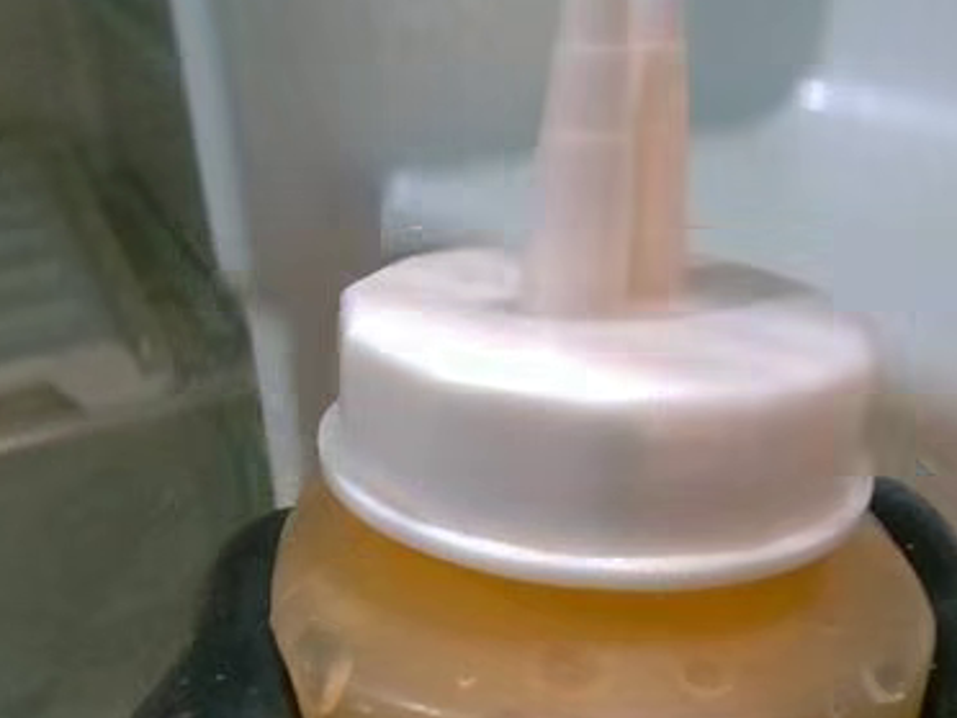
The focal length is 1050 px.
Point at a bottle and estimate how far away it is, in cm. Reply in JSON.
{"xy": [603, 631], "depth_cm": 5.9}
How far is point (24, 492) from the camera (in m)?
0.369
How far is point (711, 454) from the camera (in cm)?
5.7
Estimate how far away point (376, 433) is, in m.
0.063
